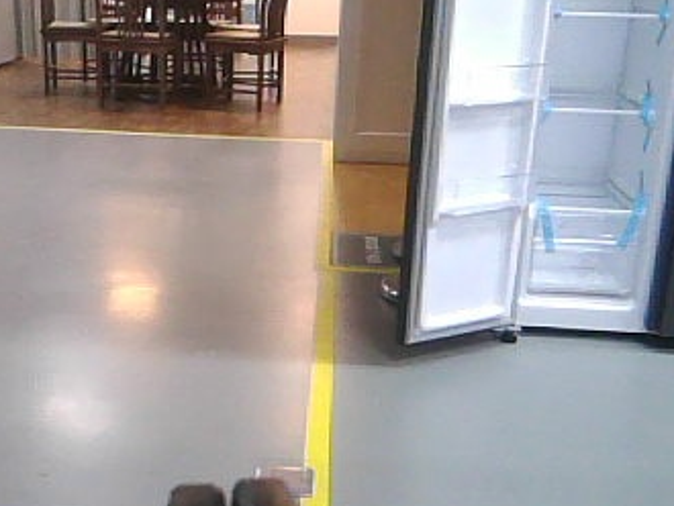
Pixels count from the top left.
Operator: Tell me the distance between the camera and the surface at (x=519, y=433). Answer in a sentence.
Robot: The surface at (x=519, y=433) is at a depth of 2.29 metres.
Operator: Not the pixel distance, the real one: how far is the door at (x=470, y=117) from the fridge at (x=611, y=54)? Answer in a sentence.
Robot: The real-world distance between the door at (x=470, y=117) and the fridge at (x=611, y=54) is approximately 0.83 metres.
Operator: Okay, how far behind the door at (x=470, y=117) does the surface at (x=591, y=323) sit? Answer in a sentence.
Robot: The difference in camera distance, the surface at (x=591, y=323) minus the door at (x=470, y=117), is 0.38 metres.
